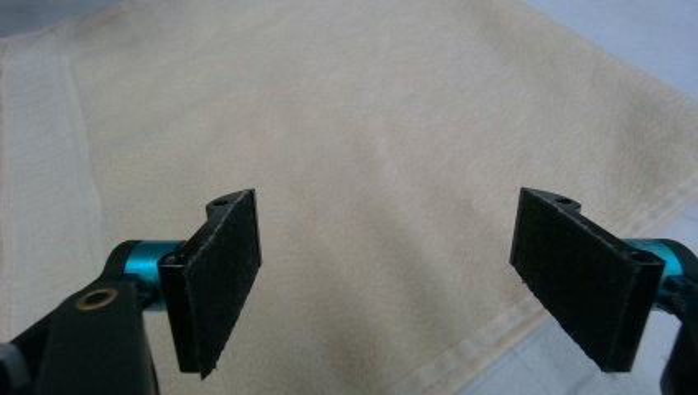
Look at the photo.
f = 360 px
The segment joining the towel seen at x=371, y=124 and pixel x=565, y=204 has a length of 135 mm.
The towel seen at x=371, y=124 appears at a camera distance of 208 mm.
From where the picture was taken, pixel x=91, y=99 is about 237 mm away.
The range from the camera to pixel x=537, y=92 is 214 mm.
